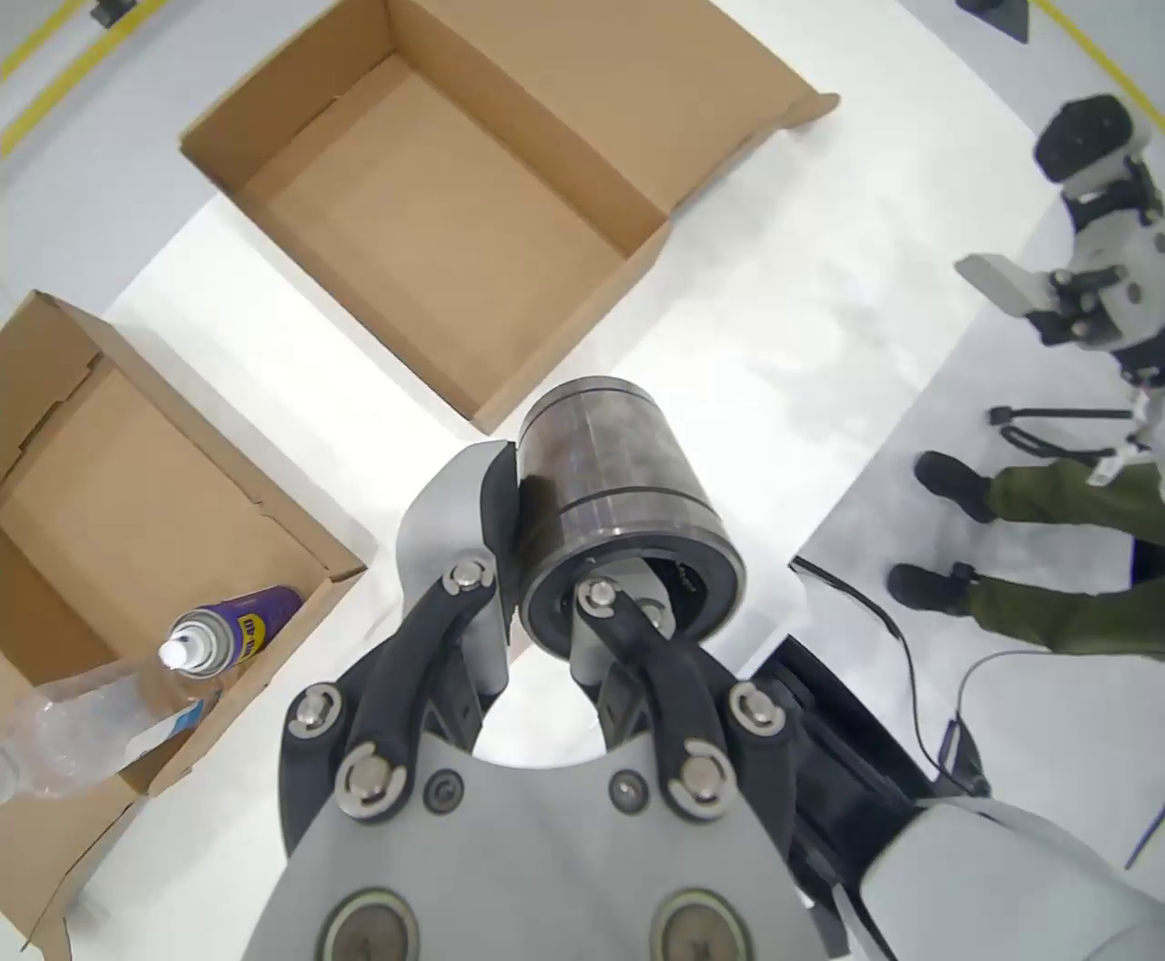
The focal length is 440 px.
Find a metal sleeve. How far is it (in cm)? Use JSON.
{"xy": [619, 510], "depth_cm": 10.6}
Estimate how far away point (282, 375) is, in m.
0.363
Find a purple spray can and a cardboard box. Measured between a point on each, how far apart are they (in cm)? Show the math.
Purple spray can: at (244, 622), depth ~ 27.8 cm
Cardboard box: at (110, 510), depth ~ 34.7 cm
Gap across the image ~ 18.5 cm
Depth gap = 34.7 - 27.8 = 6.9 cm
Straight-line distance = sqrt(gap across the image**2 + depth gap**2) = sqrt(18.5**2 + 6.9**2) = 19.7 cm
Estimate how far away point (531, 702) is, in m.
0.365
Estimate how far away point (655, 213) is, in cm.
32.2
